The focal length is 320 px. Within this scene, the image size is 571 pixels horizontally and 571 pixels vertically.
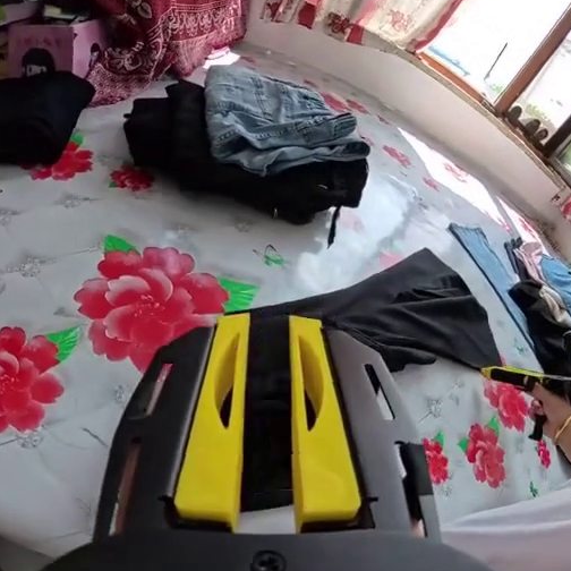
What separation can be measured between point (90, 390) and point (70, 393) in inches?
0.94

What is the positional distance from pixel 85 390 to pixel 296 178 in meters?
0.493

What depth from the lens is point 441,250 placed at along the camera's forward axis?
3.016 ft

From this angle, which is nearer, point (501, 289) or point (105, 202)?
point (105, 202)

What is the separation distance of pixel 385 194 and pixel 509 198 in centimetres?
185.7

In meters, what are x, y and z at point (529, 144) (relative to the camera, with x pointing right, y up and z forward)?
(1.881, 1.132, 1.927)

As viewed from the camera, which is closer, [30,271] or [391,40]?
[30,271]

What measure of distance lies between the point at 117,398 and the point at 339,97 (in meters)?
1.711

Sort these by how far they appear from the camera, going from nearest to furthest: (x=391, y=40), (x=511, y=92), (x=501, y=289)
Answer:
(x=501, y=289) < (x=391, y=40) < (x=511, y=92)

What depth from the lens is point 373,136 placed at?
1.340 metres

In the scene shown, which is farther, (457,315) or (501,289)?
(501,289)

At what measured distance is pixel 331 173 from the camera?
631 mm

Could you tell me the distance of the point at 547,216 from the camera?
7.119 feet

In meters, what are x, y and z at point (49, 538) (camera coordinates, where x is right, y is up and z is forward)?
(-0.241, -0.251, 0.199)

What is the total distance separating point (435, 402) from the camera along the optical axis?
53.0 centimetres

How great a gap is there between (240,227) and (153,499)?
0.559m

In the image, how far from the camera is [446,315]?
672 millimetres

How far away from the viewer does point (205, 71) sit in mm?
1058

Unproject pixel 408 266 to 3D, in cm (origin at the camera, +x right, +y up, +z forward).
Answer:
(29.9, 5.0, 74.7)

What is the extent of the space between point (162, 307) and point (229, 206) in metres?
0.273

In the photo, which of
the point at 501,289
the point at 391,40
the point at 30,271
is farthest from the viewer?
the point at 391,40

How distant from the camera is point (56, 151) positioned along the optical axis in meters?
0.475

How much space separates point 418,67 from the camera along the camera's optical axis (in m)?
1.529
